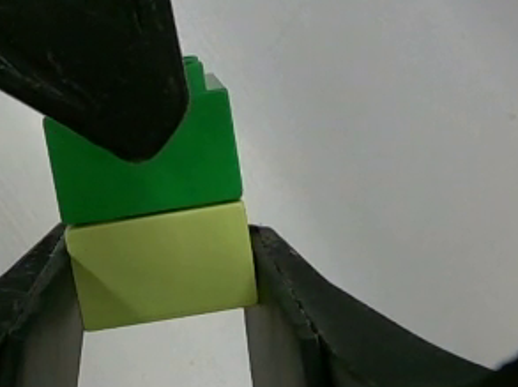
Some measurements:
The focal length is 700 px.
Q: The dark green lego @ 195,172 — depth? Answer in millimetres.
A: 118 millimetres.
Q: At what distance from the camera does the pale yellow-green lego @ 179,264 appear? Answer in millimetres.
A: 121 millimetres.
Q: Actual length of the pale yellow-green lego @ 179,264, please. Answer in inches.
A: 1.2 inches.
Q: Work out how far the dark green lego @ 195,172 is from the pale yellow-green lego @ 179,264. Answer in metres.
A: 0.016 metres.
